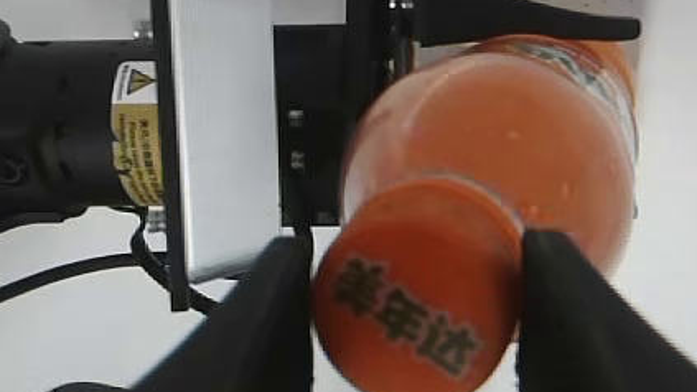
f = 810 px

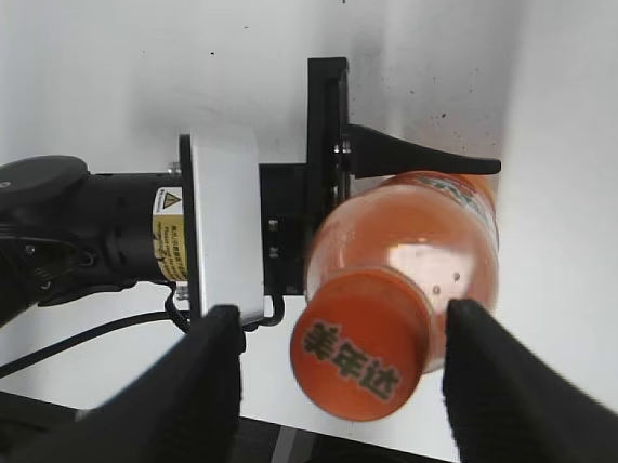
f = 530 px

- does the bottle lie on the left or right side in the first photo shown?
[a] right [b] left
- [a]
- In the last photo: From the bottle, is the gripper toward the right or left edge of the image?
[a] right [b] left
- [b]
